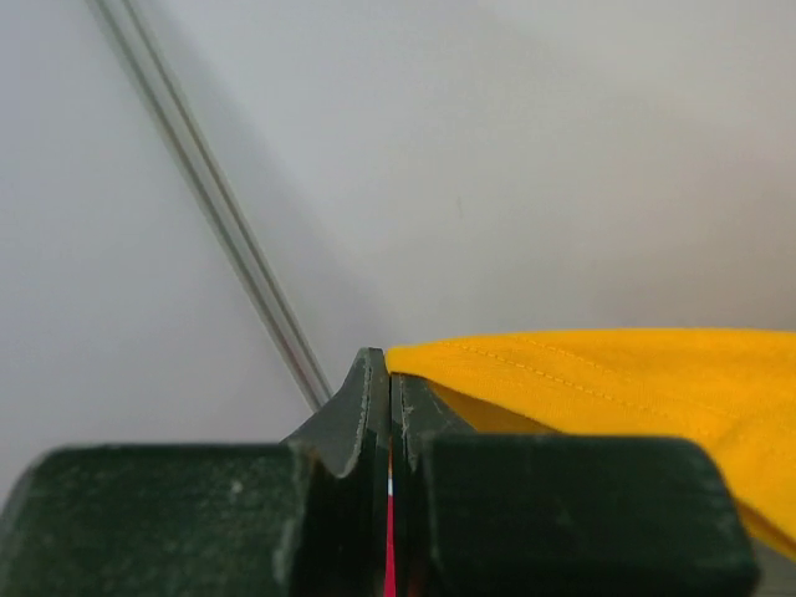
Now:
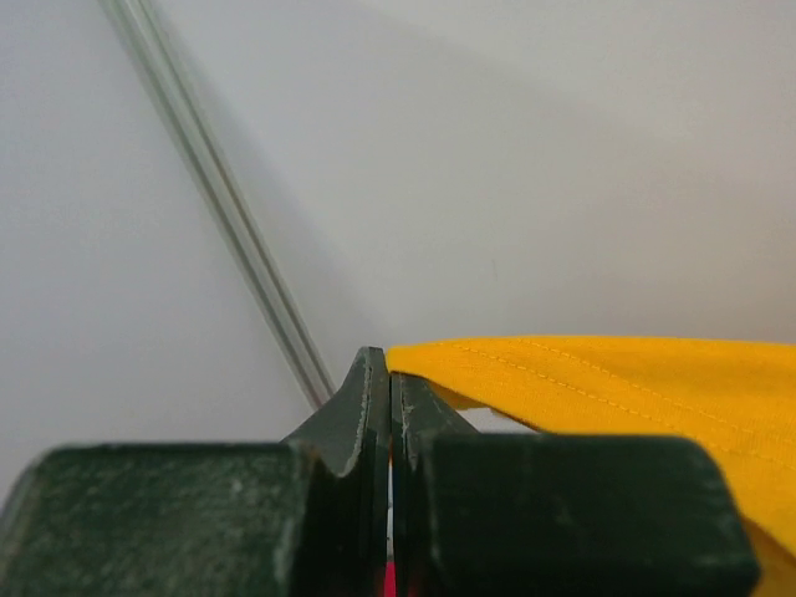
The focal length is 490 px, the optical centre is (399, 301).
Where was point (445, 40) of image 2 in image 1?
out of view
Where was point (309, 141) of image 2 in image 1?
[269, 70]
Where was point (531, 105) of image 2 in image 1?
[497, 35]
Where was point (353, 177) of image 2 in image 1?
[317, 109]
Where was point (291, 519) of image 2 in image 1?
on the gripper
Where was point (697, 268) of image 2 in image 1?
[649, 202]
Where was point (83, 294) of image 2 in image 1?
[36, 229]
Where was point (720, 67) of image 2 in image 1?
[681, 0]
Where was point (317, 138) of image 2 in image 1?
[279, 67]
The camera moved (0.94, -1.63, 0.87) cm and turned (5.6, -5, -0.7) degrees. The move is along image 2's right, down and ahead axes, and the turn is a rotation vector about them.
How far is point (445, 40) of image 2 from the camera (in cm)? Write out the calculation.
In image 1: out of view, so can't triangulate
Depth ≈ 39.8 cm
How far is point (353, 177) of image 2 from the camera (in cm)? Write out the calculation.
In image 1: (317, 109)
Lens distortion: small
With the camera's turn undone = (317, 109) rotated by (-5.6, 5, 0.7) degrees = (364, 163)
Parallax in y = 163 - 177 = -14 px
Pixels from centre = 163 - 301 = -138 px
Depth = (focal length · move down - pixels from centre · move ahead) / parallax = (490 · (-1.63) - (-138) · 0.87) / (-14) = (-798.7 - (-120.06)) / (-14) = -678.64 / (-14) = 48.5 cm
